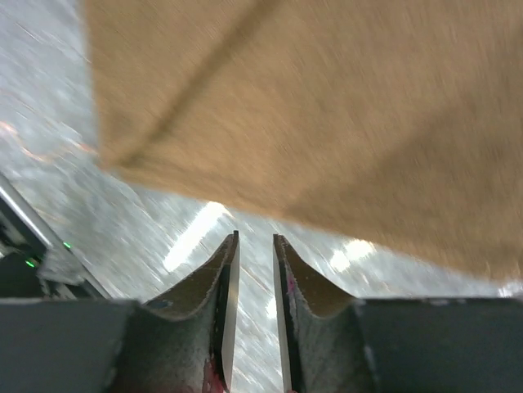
How far in the gripper's pointing direction does the cloth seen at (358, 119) lie beyond the fingertips?
(a) 4.1 centimetres (b) 2.8 centimetres (c) 8.6 centimetres (d) 5.9 centimetres
(a) 4.1 centimetres
Is the gripper's aim off the cloth by no more than 3.7 centimetres?
(a) No (b) Yes
(a) No
